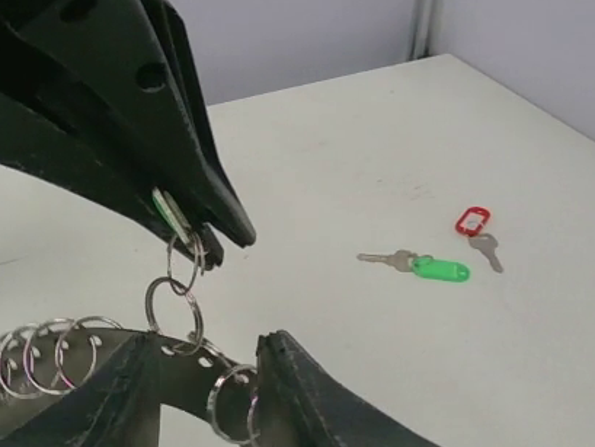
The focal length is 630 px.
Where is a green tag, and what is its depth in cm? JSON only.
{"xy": [447, 271], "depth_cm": 54.6}
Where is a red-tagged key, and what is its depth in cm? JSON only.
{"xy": [477, 214], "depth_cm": 60.5}
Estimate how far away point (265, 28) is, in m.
0.821
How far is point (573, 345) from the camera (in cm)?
48.1
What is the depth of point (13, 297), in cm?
55.4
